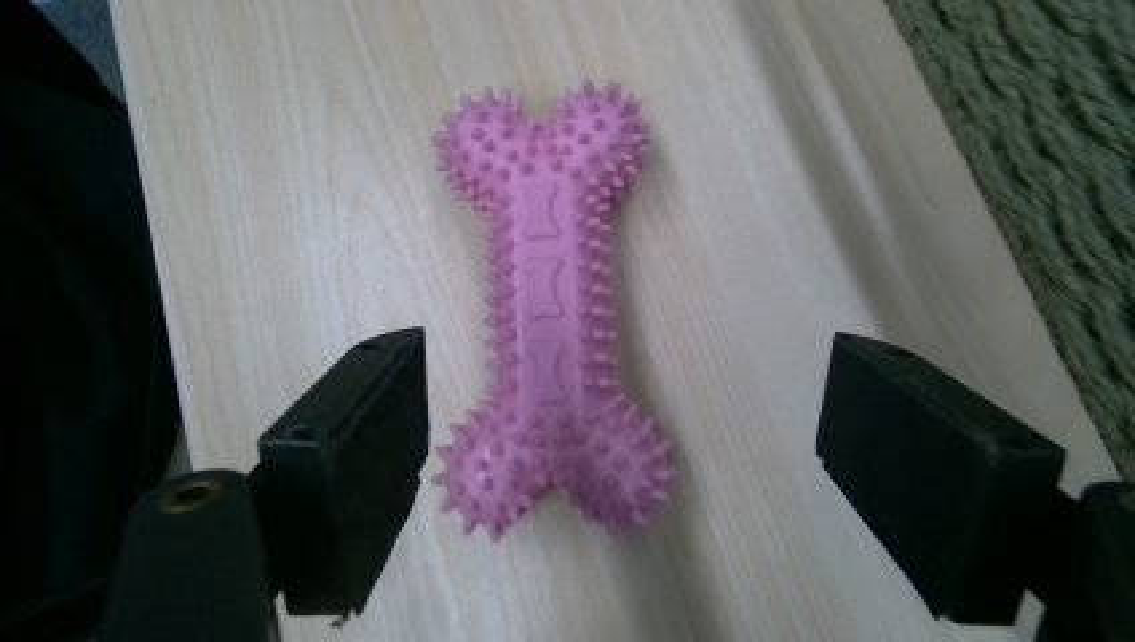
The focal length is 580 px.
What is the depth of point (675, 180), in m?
0.18
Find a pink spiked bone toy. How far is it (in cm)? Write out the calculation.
Pixel: (542, 172)
Endpoints: (524, 115), (554, 483)
Apparent size = sqrt((554 - 524)^2 + (483 - 115)^2) = 369 px
Real size ≈ 9.6 cm
Depth = focal length * real size / apparent size = 580 * 9.6 / 369 = 15.1 cm
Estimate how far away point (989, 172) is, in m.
0.16
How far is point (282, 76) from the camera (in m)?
0.19
